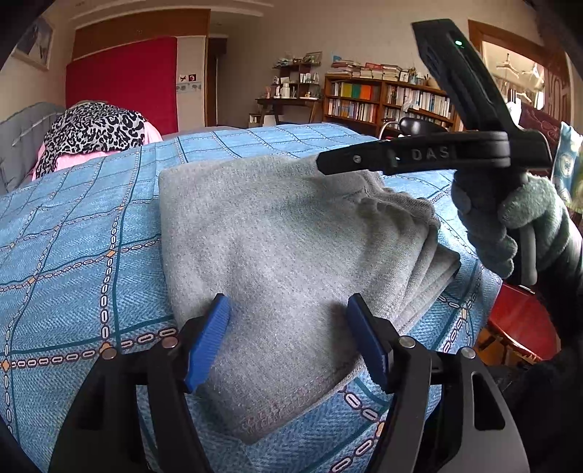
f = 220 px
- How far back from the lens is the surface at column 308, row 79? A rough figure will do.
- ~248 centimeters
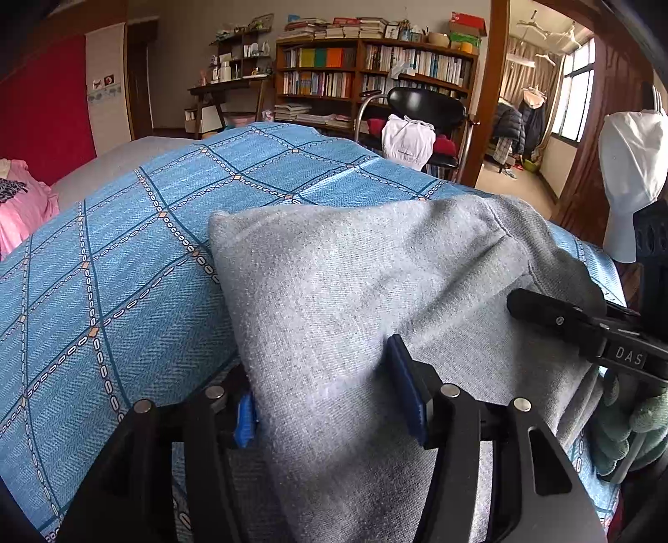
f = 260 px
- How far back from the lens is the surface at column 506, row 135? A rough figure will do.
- ~225 centimeters
